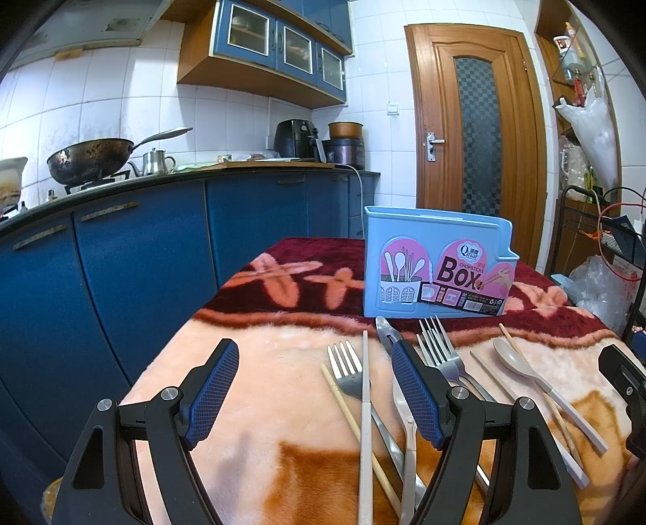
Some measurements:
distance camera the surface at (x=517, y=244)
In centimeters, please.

The depth is 114.1 cm.

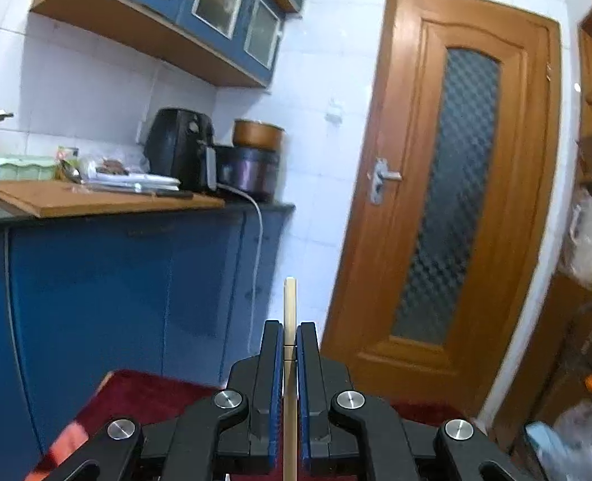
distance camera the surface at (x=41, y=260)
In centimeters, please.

The depth is 50.0 cm.

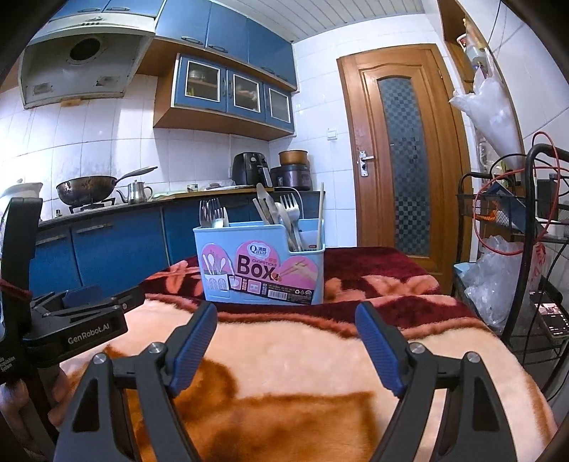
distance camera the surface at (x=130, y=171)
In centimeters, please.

The depth is 98.2 cm.

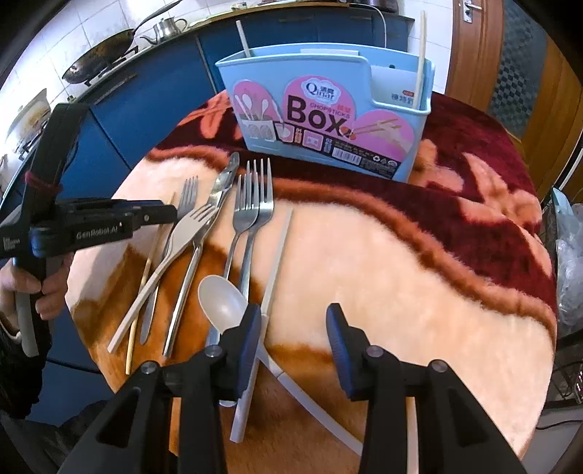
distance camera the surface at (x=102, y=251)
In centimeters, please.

The depth is 20.2 cm.

